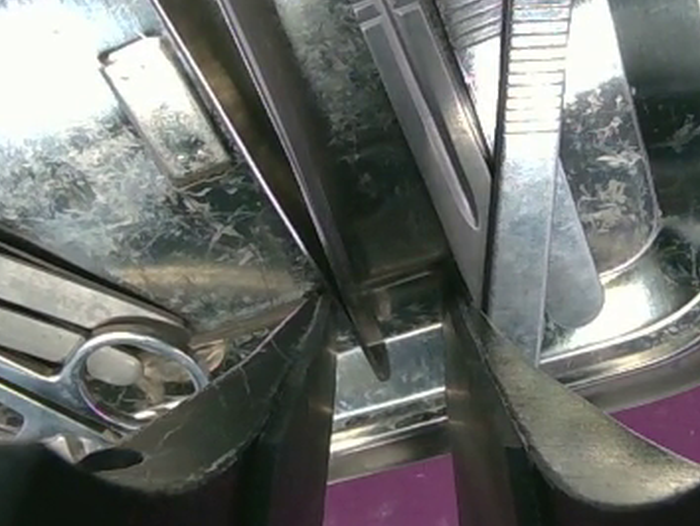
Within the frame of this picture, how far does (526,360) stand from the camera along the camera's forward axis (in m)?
0.107

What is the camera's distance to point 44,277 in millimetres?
146

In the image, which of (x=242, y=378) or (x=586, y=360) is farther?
(x=586, y=360)

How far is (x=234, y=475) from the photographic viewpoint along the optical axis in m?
0.069

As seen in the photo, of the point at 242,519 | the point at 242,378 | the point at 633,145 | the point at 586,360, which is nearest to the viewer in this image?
the point at 242,519

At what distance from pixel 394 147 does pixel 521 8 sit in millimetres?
32

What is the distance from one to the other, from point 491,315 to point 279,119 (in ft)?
0.167

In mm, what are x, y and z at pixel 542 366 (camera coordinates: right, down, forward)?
(38, 20, 153)

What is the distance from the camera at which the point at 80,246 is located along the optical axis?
146 mm

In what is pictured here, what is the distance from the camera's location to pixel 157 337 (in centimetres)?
15.4

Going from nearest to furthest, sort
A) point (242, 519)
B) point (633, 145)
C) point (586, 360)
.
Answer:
1. point (242, 519)
2. point (633, 145)
3. point (586, 360)

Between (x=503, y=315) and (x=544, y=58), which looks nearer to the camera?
(x=544, y=58)

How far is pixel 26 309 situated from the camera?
0.502 ft

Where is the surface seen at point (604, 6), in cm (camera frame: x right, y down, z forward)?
(3.8, -3.9, 11.3)

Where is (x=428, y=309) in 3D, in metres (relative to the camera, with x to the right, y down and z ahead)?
(0.015, 0.009, 0.149)

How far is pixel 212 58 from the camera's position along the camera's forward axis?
12.3 centimetres

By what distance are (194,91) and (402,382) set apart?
2.81 inches

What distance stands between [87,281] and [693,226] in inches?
4.40

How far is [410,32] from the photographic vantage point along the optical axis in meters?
0.116

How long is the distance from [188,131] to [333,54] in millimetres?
28

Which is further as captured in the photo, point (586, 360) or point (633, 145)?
point (586, 360)

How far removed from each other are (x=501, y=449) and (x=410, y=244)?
0.068m

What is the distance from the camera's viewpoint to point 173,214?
14.0cm
